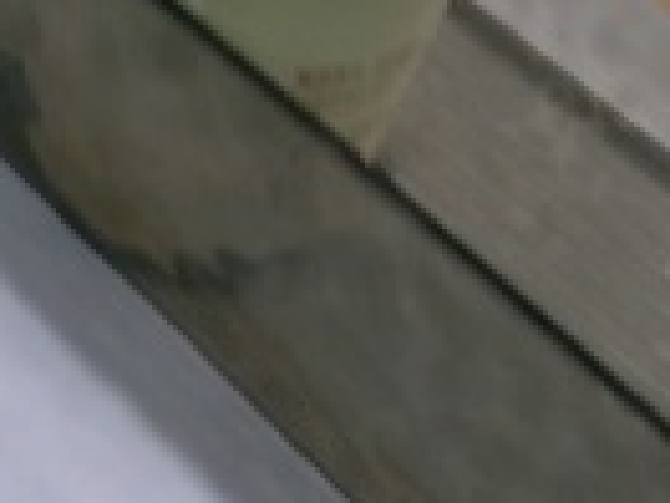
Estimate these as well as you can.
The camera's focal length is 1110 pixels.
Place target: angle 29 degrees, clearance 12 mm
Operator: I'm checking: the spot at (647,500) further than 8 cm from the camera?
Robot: yep
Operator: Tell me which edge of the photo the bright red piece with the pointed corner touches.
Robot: The top edge, but the piece is pale green.
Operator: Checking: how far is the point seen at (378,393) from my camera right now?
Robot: Looks like 20.0 cm.
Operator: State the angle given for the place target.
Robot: 29 degrees
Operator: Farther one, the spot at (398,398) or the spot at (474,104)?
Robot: The farther one is the spot at (474,104).
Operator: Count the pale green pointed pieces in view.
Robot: There is one pale green pointed piece.
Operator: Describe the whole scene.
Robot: This is a blurry close-up of dull grey-brown surfaces running diagonally across the view, separated by thin dark lines. A pale green piece with a pointed corner and faint reddish marks is at the top. The lower left corner is a pale bluish-white area.
